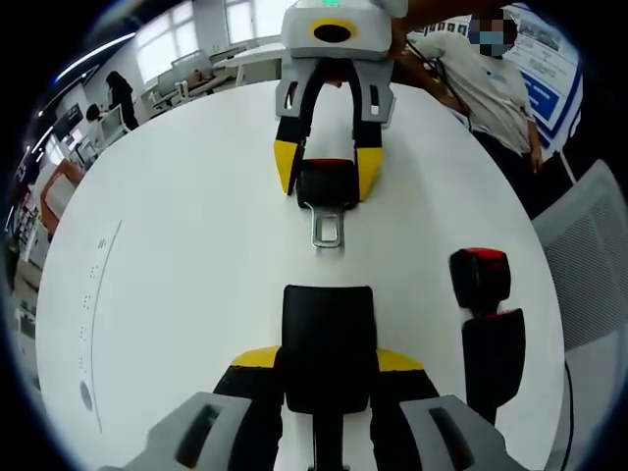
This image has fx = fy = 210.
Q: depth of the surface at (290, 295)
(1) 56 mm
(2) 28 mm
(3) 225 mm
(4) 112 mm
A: 4
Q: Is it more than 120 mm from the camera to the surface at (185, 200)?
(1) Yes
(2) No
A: 1
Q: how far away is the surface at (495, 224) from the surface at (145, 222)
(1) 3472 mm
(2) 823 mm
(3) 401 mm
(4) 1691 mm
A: 3
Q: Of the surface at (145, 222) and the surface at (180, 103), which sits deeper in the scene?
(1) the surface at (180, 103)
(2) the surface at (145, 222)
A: 1
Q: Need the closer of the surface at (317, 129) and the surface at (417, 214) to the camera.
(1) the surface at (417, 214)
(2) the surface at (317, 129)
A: 1
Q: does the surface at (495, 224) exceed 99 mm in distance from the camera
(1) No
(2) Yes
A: 2
